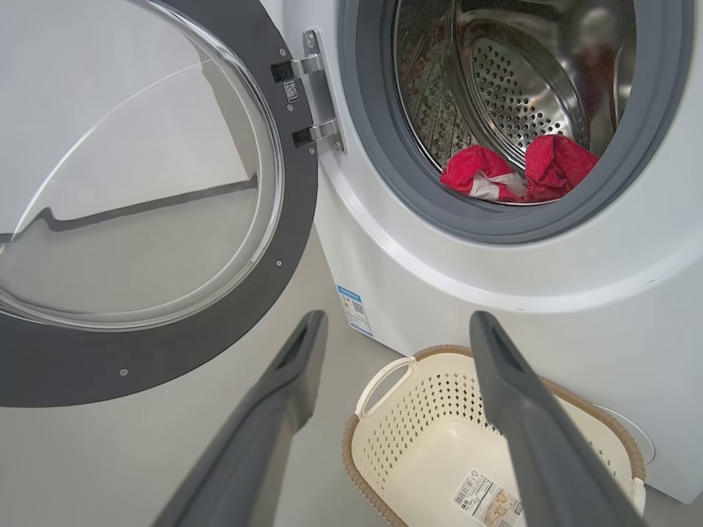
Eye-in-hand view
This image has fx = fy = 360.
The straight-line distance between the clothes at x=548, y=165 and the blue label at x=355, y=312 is 440mm.
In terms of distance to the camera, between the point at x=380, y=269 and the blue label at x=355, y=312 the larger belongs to the blue label at x=355, y=312.
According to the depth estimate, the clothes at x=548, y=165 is 393mm from the camera.
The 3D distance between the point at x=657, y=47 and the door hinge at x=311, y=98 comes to 365mm.
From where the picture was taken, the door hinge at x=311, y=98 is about 478mm away.
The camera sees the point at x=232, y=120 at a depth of 435mm.
